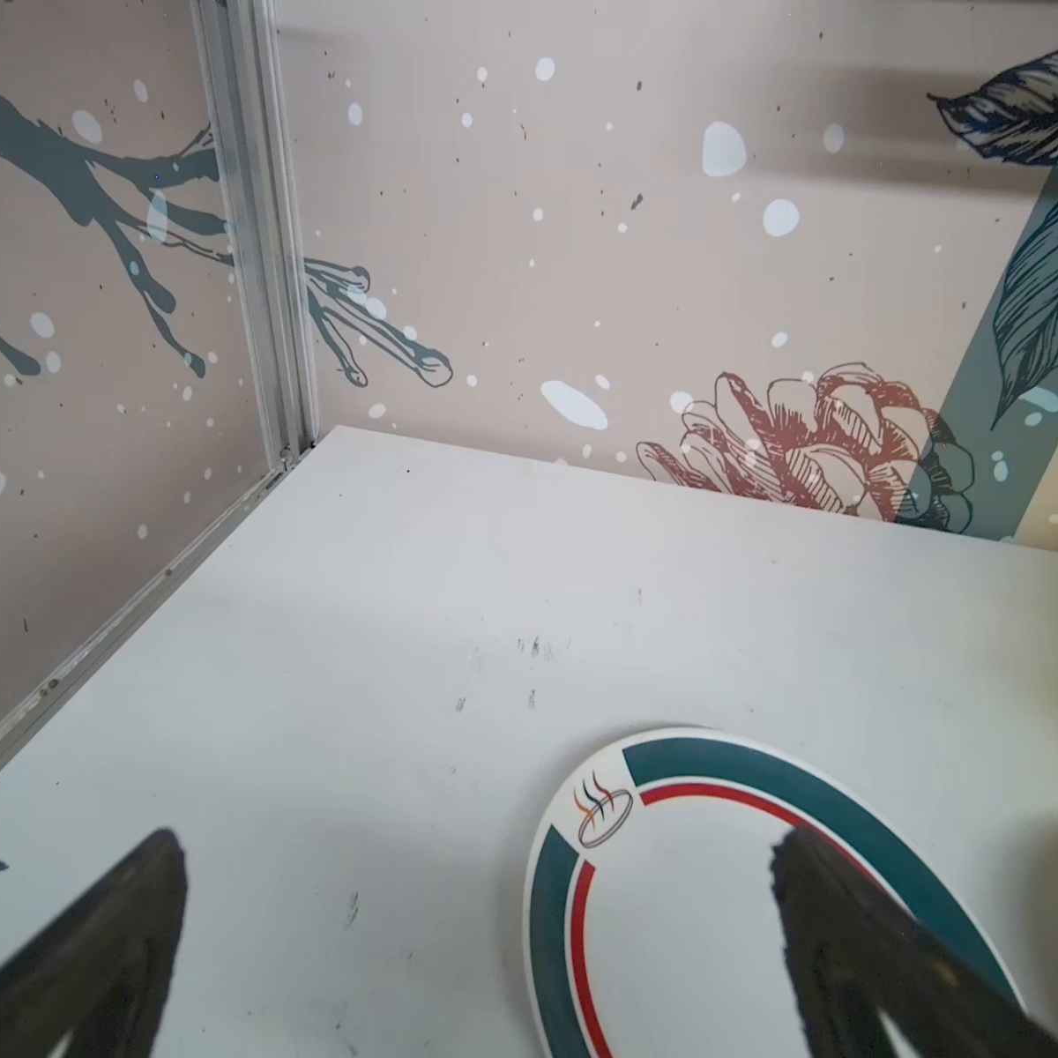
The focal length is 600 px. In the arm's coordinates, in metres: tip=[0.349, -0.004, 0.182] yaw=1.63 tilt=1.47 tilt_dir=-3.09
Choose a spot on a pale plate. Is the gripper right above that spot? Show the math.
Pale plate: at (648, 909)
Where the gripper would land: below the image
Gap right in the image: about 0.083 m
Gap up in the image: about 0.072 m
Image right, in the arm's axes = (cos(yaw), sin(yaw)) = (cos(1.63), sin(1.63)) = (-0.059, 0.998)
Image up, in the arm's axes = (-sin(yaw), cos(yaw)) = (-0.998, -0.059)
Move = gap right * image right + gap up * image up = 0.083 * (-0.059, 0.998) + 0.072 * (-0.998, -0.059) = (-0.077, 0.079) m
Goal = tip + move = (0.349, -0.004) + (-0.077, 0.079) = (0.272, 0.075) m
Length of the move = sqrt((-0.077)^2 + 0.079^2) = 0.110 m
Lined up (within 0.02 m)? 0.110 >= 0.02, so no
